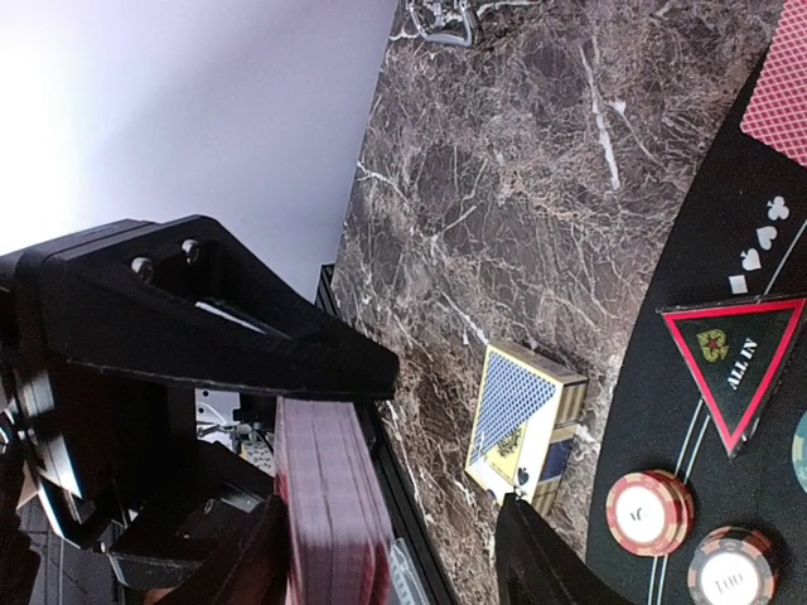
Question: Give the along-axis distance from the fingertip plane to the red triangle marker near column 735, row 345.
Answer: approx. 4 centimeters

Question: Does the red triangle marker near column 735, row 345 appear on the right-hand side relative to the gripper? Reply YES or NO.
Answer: YES

